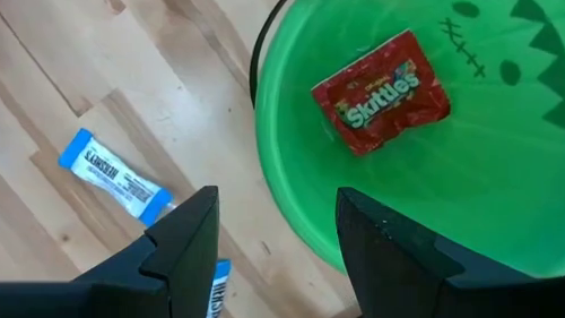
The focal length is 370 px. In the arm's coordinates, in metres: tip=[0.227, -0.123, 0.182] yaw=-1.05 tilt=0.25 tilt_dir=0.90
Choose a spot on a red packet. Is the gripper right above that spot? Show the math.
Red packet: pixel (383, 96)
Where the gripper would land: (287, 171)
Gap right in the picture ≈ 0.071 m
Gap up in the picture ≈ 0.034 m
Picture right, in the arm's axes = (cos(yaw), sin(yaw)) = (cos(-1.05), sin(-1.05)) = (0.498, -0.867)
Picture up, in the arm's axes = (-sin(yaw), cos(yaw)) = (0.867, 0.498)
Move = gap right × picture right + gap up × picture up = 0.071 × (0.498, -0.867) + 0.034 × (0.867, 0.498) = (0.065, -0.045) m
New position = tip + move = (0.227, -0.123) + (0.065, -0.045) = (0.292, -0.168) m
Distance to move = √(0.065² + (-0.045)²) = 0.079 m
Lined up (within 0.02 m)? 0.079 ≥ 0.02, so no
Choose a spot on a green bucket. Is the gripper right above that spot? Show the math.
Green bucket: pixel (498, 174)
Where the gripper would land: (287, 171)
Gap right in the picture ≈ 0.124 m
Gap up in the picture ≈ -0.011 m
Picture right, in the arm's axes = (cos(yaw), sin(yaw)) = (cos(-1.05), sin(-1.05)) = (0.498, -0.867)
Picture up, in the arm's axes = (-sin(yaw), cos(yaw)) = (0.867, 0.498)
Move = gap right × picture right + gap up × picture up = 0.124 × (0.498, -0.867) + (-0.011) × (0.867, 0.498) = (0.052, -0.113) m
New position = tip + move = (0.227, -0.123) + (0.052, -0.113) = (0.279, -0.236) m
Distance to move = √(0.052² + (-0.113)²) = 0.124 m
Lined up (within 0.02 m)? 0.124 ≥ 0.02, so no
